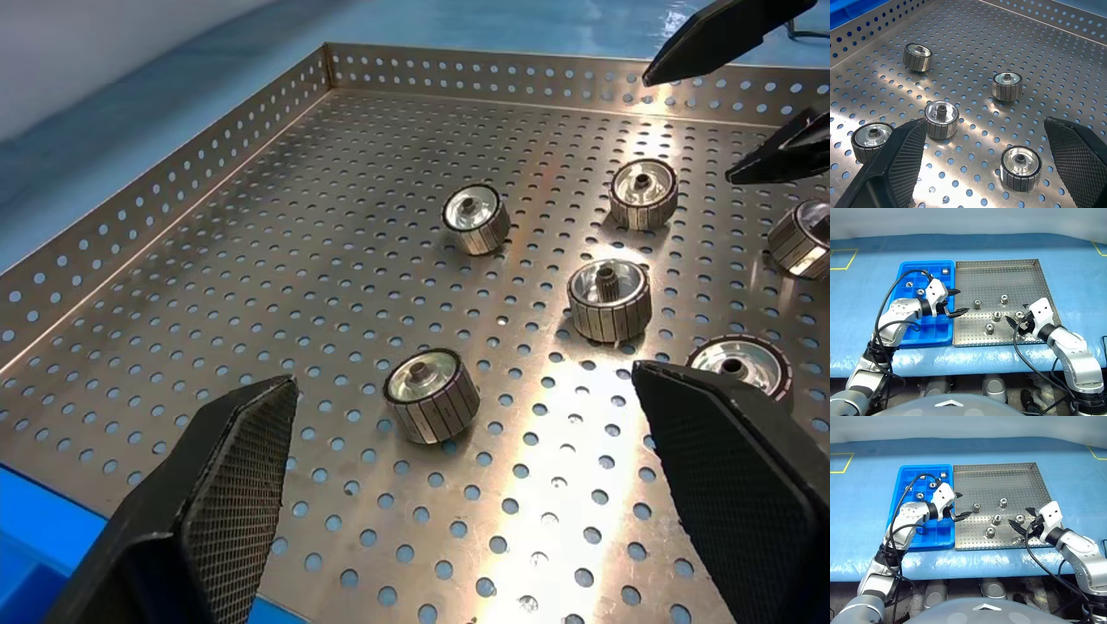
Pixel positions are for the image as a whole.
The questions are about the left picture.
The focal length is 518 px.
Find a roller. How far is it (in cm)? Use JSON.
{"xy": [430, 394], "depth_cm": 20.9}
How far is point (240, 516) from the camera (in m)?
0.074
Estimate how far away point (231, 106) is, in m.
0.503
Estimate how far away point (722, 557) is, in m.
0.077
